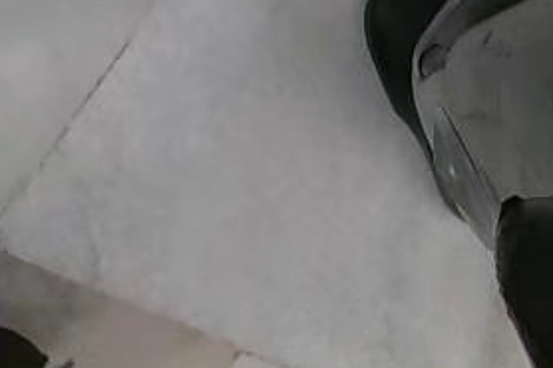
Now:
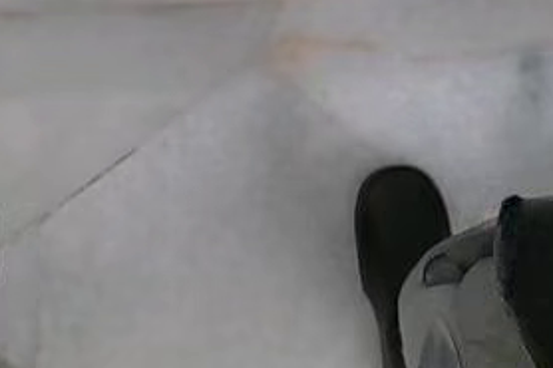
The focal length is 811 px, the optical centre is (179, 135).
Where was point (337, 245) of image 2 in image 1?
[357, 76]
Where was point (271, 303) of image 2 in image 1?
[308, 152]
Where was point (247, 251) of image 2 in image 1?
[269, 108]
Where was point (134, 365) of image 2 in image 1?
[192, 249]
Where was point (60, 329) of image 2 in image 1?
[112, 235]
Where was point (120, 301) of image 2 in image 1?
[160, 193]
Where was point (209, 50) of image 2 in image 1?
out of view
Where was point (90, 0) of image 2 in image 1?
out of view
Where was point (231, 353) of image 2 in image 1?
[282, 211]
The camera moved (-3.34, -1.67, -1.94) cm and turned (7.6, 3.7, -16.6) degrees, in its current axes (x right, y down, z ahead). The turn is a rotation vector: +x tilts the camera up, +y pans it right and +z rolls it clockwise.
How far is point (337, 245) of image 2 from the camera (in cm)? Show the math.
In image 1: (357, 76)
Lens distortion: small
Without the rotation = (357, 76) rotated by (-7.6, -3.7, 16.6) degrees = (298, 228)
Disparity in x = 298 - 337 = -39 px
Pixels from centre = 298 - 179 = 119 px
Depth = (focal length * move right - pixels from centre * move ahead) / disparity = (811 * (-3.34) - 119 * (-1.94)) / (-39) = (-2708.74 - (-230.86)) / (-39) = -2477.88 / (-39) = 63.5 cm
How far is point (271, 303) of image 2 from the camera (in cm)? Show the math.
In image 1: (308, 152)
Lens distortion: small
Without the rotation = (308, 152) rotated by (-7.6, -3.7, 16.6) degrees = (231, 288)
Disparity in x = 231 - 271 = -40 px
Pixels from centre = 231 - 179 = 52 px
Depth = (focal length * move right - pixels from centre * move ahead) / disparity = (811 * (-3.34) - 52 * (-1.94)) / (-40) = (-2708.74 - (-100.88)) / (-40) = -2607.86 / (-40) = 65.2 cm
